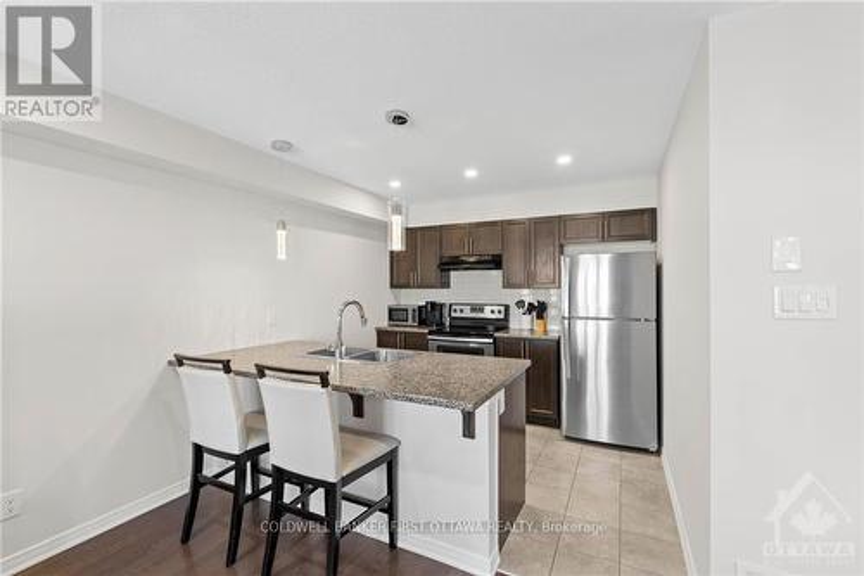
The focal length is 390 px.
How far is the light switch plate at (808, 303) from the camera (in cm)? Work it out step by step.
Edge pixels: (772, 301), (836, 301)
Real size ≈ 22.6 cm
Apparent size = 836 - 772 = 64 px
Depth = focal length * real size / apparent size = 390 * 22.6 / 64 = 137.7 cm
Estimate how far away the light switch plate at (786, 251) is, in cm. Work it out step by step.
Edge pixels: (786, 236), (786, 271)
Real size ≈ 12.7 cm
Apparent size = 271 - 236 = 35 px
Depth = focal length * real size / apparent size = 390 * 12.7 / 35 = 141.5 cm
